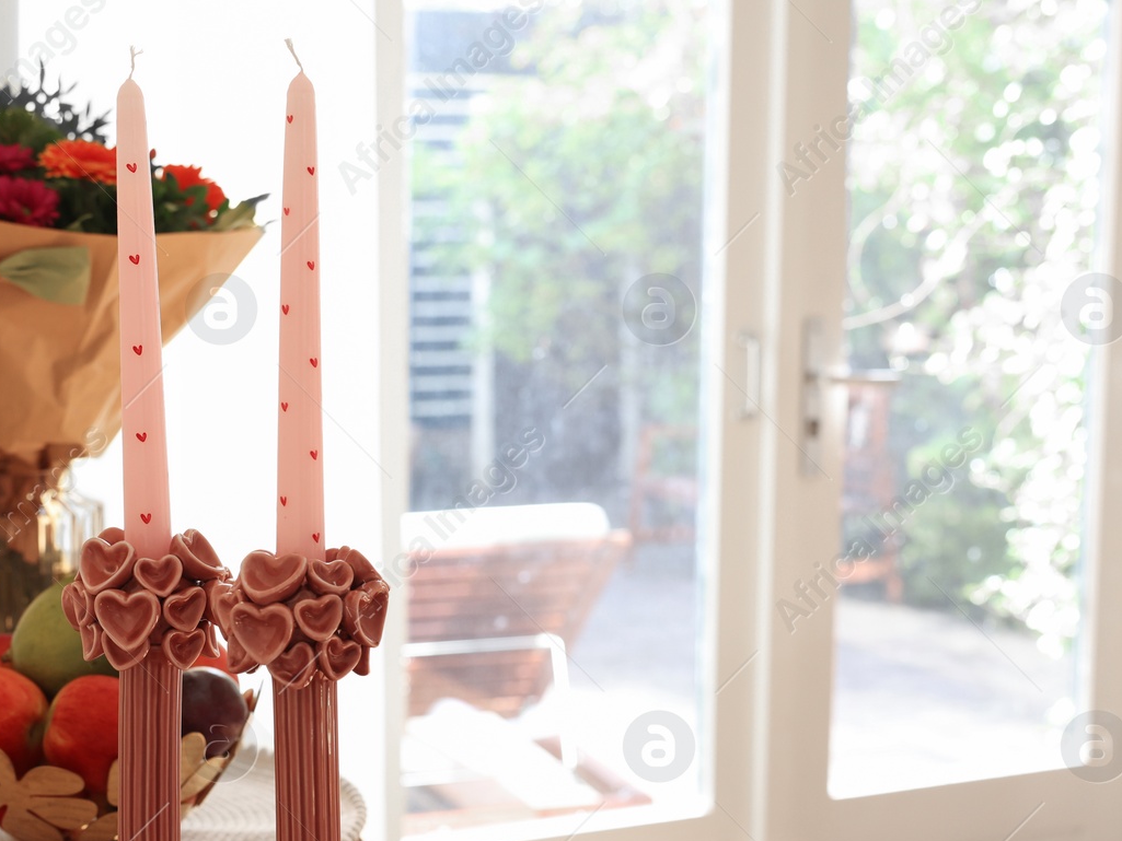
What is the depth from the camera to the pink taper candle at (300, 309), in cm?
51.6
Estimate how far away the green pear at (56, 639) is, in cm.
72.3
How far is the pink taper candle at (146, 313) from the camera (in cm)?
55.6
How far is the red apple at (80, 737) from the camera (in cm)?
69.9
